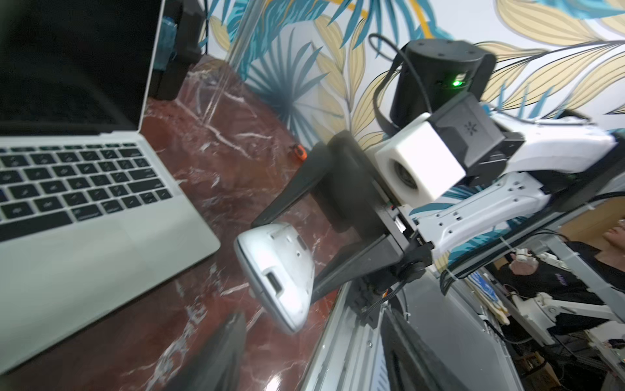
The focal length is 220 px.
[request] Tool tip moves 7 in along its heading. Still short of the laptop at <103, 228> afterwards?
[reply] no
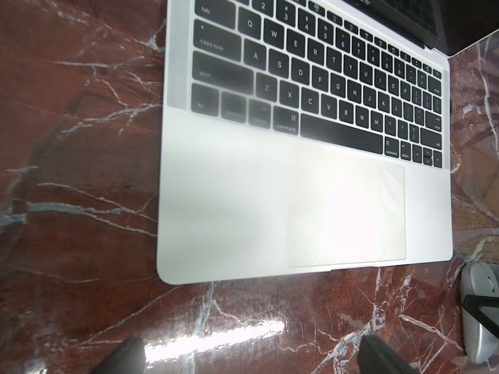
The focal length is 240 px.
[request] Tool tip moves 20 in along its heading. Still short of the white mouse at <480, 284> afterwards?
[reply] no
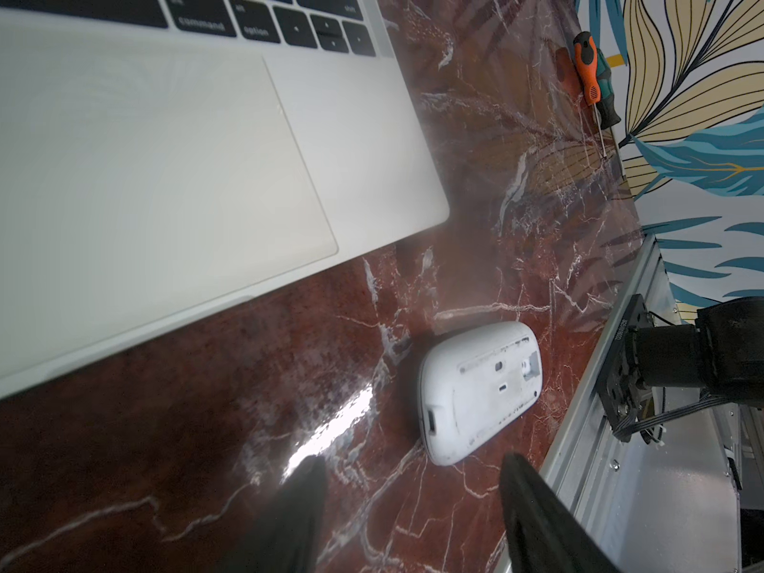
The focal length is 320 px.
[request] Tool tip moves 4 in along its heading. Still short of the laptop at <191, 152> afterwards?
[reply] no
